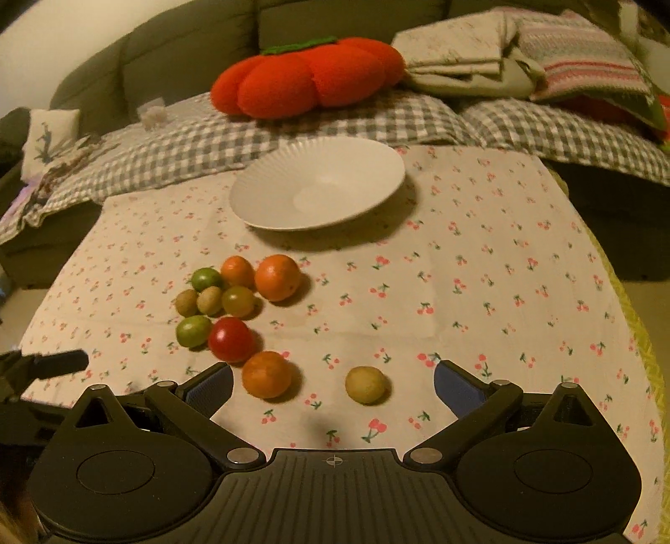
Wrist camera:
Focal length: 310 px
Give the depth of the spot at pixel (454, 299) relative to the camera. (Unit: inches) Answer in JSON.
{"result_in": 10.2}
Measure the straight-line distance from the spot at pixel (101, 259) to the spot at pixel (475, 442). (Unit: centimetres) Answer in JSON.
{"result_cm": 53.3}
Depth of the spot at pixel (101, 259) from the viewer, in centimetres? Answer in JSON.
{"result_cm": 39.5}
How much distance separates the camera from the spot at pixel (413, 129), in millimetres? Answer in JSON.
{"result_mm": 424}
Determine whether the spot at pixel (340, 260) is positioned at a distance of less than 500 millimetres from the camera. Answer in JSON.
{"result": true}
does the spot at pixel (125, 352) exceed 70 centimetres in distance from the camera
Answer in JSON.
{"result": false}
